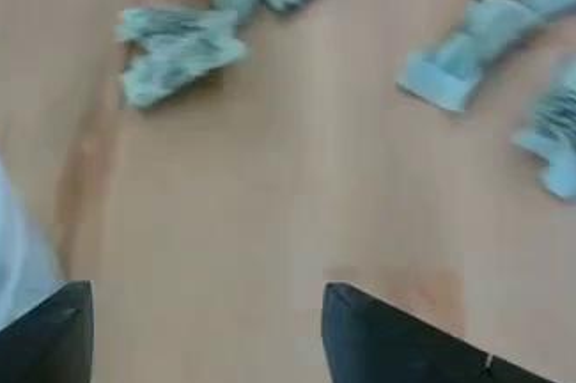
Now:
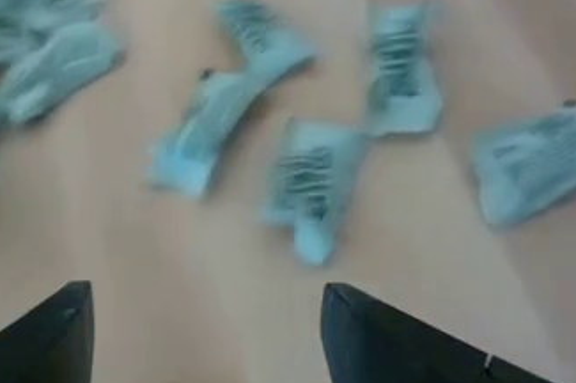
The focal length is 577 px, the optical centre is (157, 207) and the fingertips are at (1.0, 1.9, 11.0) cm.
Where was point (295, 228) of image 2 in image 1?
[550, 161]
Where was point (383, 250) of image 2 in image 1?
out of view
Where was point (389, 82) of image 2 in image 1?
out of view
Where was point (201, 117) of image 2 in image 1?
[469, 37]
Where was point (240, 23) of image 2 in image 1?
out of view
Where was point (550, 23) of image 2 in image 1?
out of view
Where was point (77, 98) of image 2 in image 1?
out of view
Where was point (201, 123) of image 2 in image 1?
[468, 42]
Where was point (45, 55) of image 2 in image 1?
out of view
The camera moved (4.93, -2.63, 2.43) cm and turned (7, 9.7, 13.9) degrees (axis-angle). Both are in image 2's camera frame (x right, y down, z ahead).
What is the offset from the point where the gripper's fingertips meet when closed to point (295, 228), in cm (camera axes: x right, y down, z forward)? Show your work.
Same point in image 1: (550, 161)
Lens distortion: small
Without the rotation = (550, 161) rotated by (-7, -9.7, -13.9) degrees = (407, 159)
Parallax in x = 407 - 295 = 112 px
Pixels from centre = 407 - 157 = 250 px
Depth = (focal length * move right - pixels from centre * move ahead) / parallax = (577 * 4.93 - 250 * 2.43) / 112 = (2844.61 - 607.5) / 112 = 2237.11 / 112 = 20.0 cm
Right of the camera = (x - centre x) * depth / focal length = (295 - 157) * 20.0 / 577 = 4.8 cm
Down from the camera = (y - centre y) * depth / focal length = (228 - 207) * 20.0 / 577 = 0.7 cm
Offset = (right, down, depth) - fingertips = (4.8, 0.7, 20.0) - (1.0, 1.9, 11.0) = (3.8, -1.2, 9.0) cm
Between the fingers? no
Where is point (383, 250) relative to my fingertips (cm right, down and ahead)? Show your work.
Same point in image 1: out of view, so can't triangulate
Estimated depth ≈ 18.8 cm
Right of the camera = (x - centre x) * depth / focal length = (383 - 157) * 18.8 / 577 = 7.4 cm
Down from the camera = (y - centre y) * depth / focal length = (250 - 207) * 18.8 / 577 = 1.4 cm
Offset = (right, down, depth) - fingertips = (7.4, 1.4, 18.8) - (1.0, 1.9, 11.0) = (6.4, -0.5, 7.8) cm
Between the fingers? no
